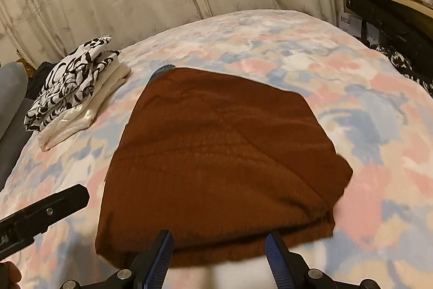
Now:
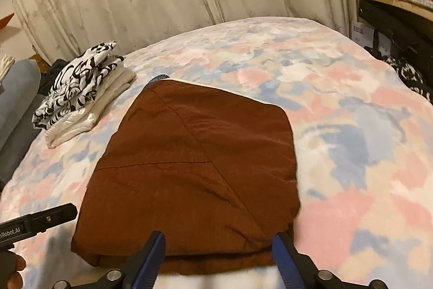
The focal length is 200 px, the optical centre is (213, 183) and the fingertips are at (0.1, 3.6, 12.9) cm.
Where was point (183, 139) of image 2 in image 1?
[215, 123]
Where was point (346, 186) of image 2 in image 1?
[367, 163]
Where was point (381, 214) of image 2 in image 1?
[399, 186]
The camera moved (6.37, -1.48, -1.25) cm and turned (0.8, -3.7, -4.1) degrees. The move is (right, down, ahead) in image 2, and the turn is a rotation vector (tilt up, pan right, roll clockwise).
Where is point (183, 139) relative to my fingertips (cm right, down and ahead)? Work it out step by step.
In image 1: (215, 123)
Lens distortion: small
Corrected for the turn = (215, 123) rotated by (-0.8, 3.7, 4.1) degrees = (232, 127)
Disparity in x = 232 - 183 = 49 px
Pixels from centre = 232 - 213 = 19 px
Depth = (focal length * move right - pixels from centre * move ahead) / disparity = (200 * 6.37 - 19 * (-1.25)) / 49 = (1274 - (-23.75)) / 49 = 1297.75 / 49 = 26.5 cm
Right of the camera = (x - centre x) * depth / focal length = (183 - 213) * 26.5 / 200 = -4.0 cm
Down from the camera = (y - centre y) * depth / focal length = (139 - 183) * 26.5 / 200 = -5.8 cm
Offset = (right, down, depth) - fingertips = (-4.0, -5.8, 26.5) - (0.1, 3.6, 12.9) = (-4.1, -9.4, 13.6) cm
Between the fingers? no
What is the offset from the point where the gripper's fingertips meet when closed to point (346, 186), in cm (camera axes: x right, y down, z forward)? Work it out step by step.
In image 1: (367, 163)
Lens distortion: too large to triangulate
Estimated depth: about 23.3 cm
Right of the camera: about 18.6 cm
Down from the camera: about 0.4 cm
Offset = (right, down, depth) - fingertips = (18.6, 0.4, 23.3) - (0.1, 3.6, 12.9) = (18.5, -3.2, 10.4) cm
Between the fingers? no
